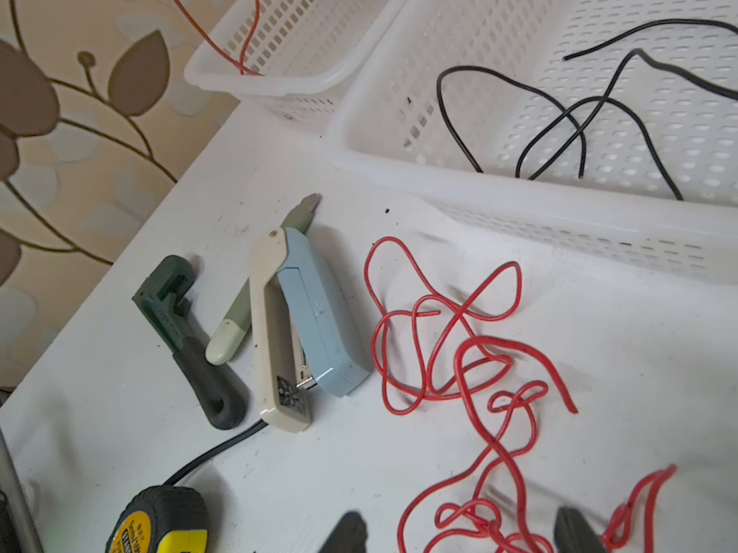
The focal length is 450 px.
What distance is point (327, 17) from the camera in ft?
1.790

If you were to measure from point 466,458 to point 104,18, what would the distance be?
654 millimetres

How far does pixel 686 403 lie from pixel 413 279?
190 millimetres

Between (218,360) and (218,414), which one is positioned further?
(218,360)

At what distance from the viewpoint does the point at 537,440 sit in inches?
8.75

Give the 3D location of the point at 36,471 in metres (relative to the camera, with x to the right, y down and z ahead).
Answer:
(-0.302, 0.172, 0.488)

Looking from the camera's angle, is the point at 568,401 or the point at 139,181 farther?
the point at 139,181

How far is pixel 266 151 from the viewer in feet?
1.811

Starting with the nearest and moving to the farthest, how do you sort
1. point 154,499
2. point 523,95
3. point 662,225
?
point 662,225 → point 154,499 → point 523,95

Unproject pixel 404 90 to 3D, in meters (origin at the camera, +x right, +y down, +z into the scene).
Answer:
(0.026, -0.115, 0.298)

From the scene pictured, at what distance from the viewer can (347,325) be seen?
32.4 centimetres

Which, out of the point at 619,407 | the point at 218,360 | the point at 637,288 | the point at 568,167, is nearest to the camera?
the point at 619,407

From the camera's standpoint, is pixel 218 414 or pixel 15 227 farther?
pixel 15 227

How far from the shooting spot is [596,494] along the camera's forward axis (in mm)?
195

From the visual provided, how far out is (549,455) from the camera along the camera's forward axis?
0.707 ft

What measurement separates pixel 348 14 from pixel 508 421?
50.2cm

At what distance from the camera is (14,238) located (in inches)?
24.72

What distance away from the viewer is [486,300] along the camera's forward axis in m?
0.281

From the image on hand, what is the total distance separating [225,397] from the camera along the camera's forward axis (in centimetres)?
36.1

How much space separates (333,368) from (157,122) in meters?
0.535

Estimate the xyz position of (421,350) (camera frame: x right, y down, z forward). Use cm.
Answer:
(3.8, 4.7, 29.4)

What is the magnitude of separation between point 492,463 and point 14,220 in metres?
0.634

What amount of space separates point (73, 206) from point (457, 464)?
0.608 metres
